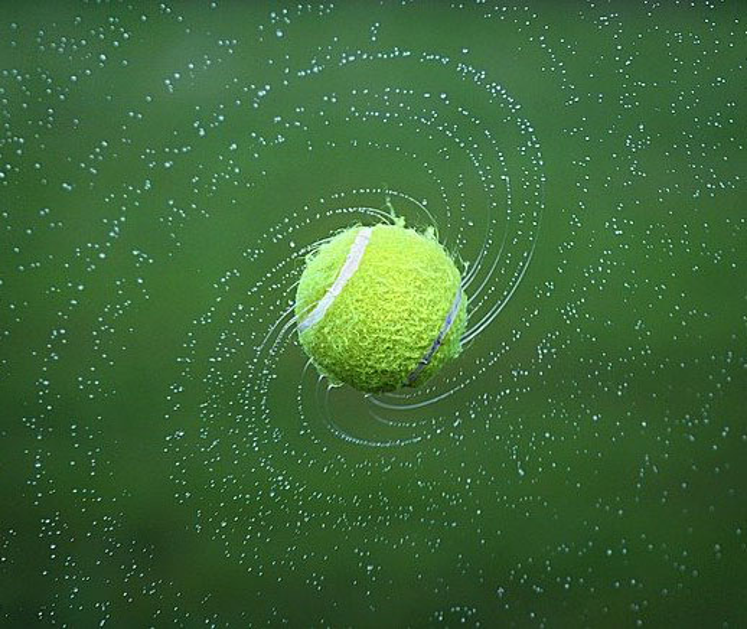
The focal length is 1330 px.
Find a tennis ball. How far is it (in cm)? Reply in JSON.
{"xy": [381, 308], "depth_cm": 51.2}
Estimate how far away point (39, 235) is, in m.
0.601
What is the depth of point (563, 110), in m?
0.667
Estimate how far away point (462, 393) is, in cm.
66.3
